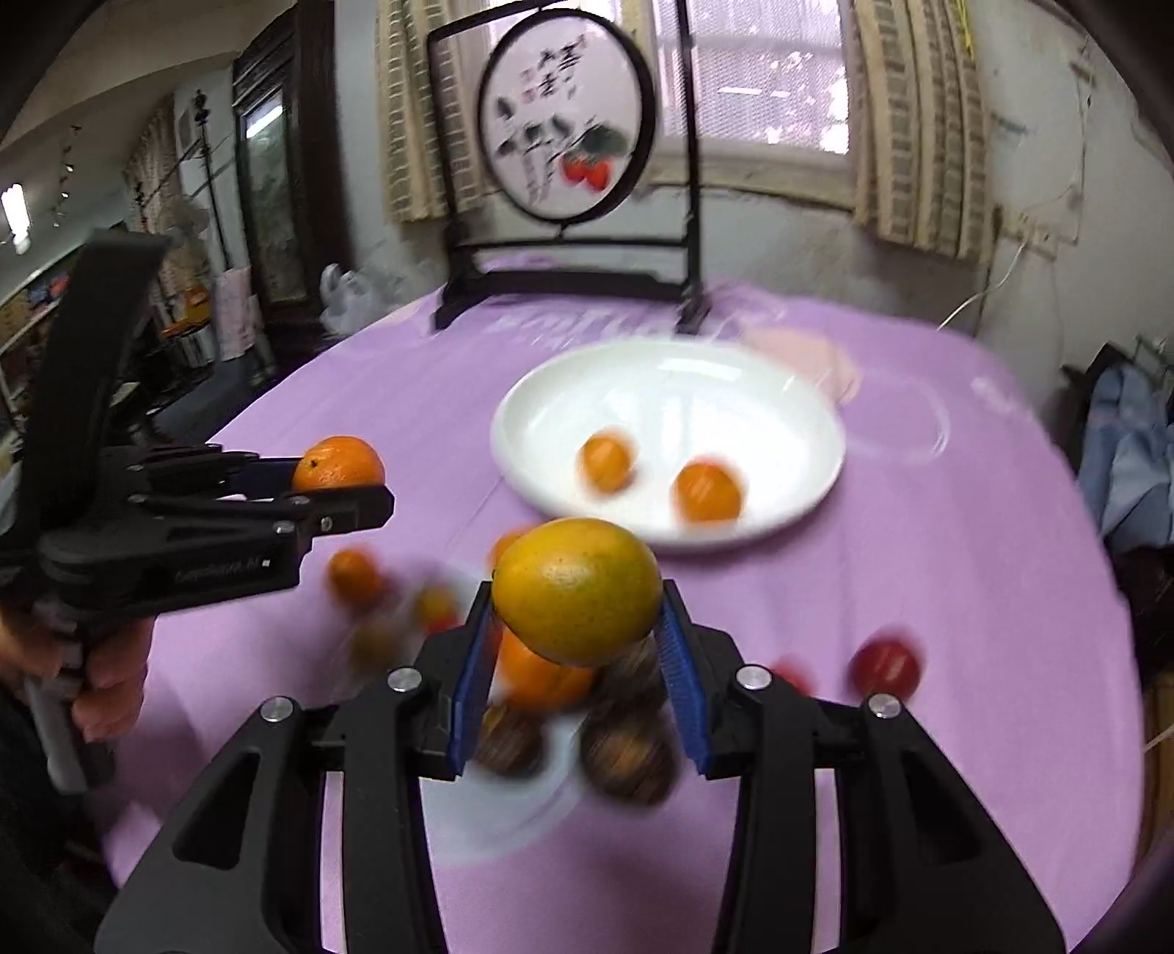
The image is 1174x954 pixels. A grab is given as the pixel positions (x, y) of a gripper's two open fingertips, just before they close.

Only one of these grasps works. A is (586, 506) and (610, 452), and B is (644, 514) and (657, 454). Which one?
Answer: A

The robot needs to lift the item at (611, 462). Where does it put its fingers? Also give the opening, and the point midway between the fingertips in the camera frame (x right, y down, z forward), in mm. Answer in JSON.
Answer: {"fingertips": [[564, 481], [649, 475]], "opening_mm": 56, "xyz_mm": [17, -1, 298]}

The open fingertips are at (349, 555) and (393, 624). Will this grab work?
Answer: Yes

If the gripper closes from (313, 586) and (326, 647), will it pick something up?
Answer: No

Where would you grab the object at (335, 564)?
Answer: [[318, 585], [409, 595]]

